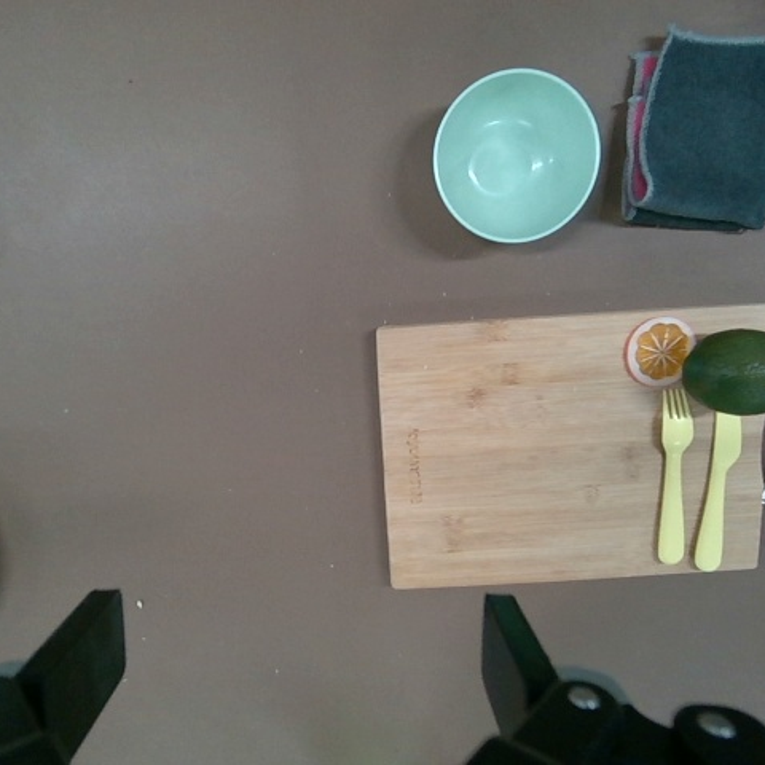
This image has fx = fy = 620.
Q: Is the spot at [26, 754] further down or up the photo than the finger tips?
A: The spot at [26, 754] is further down in the photo.
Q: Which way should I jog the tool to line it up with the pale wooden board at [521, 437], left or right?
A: The pale wooden board at [521, 437]? right.
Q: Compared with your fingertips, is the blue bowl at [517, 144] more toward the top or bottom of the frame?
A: The blue bowl at [517, 144] is nearer the top of the frame than the fingertips.
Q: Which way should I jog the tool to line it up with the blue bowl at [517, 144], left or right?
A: The blue bowl at [517, 144]? right.
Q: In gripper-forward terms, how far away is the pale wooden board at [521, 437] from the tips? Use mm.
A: Roughly 356 mm.
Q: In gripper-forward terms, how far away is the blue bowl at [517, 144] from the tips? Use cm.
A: Something like 33.4 cm.
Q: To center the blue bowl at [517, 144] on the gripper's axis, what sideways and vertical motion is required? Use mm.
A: Go 143 mm to the right and 208 mm up.
